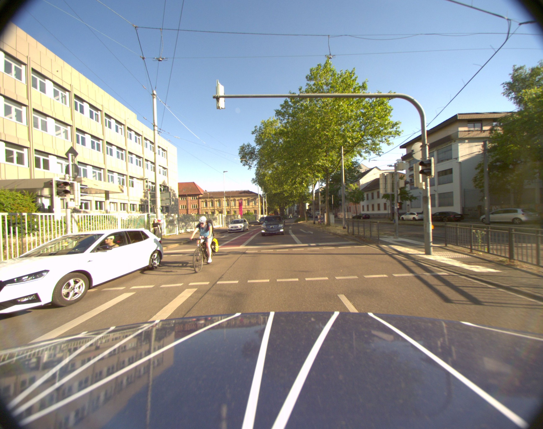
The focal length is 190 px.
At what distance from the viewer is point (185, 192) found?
3055 inches

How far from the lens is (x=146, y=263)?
19.4ft

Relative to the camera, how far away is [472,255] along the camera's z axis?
6441 mm

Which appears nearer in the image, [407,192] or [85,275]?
[85,275]

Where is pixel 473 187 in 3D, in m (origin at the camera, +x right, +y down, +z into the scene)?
(30.45, -4.36, 28.88)

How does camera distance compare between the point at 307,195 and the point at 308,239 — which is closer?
the point at 308,239

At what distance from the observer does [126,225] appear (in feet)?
47.5

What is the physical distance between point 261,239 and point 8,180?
27.0 meters

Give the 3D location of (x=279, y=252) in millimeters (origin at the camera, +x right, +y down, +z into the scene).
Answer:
(323, 1597, 8454)

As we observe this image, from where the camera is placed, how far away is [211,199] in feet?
255

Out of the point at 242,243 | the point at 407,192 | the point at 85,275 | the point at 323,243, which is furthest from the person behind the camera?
the point at 407,192

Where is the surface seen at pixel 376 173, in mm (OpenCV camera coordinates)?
(32849, -13752, 60334)

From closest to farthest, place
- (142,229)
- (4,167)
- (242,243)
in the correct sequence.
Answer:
(242,243) < (142,229) < (4,167)

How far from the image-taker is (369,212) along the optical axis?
5511 cm

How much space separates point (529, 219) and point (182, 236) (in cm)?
3243

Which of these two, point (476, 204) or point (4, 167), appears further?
point (476, 204)

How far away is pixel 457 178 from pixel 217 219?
121 ft

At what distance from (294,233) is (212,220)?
14.0 m

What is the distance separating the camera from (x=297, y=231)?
18.2 meters

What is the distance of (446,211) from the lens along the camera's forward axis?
31.1 meters

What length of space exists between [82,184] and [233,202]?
61.0 meters

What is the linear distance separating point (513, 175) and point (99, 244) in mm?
34986

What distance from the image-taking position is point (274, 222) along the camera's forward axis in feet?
52.1
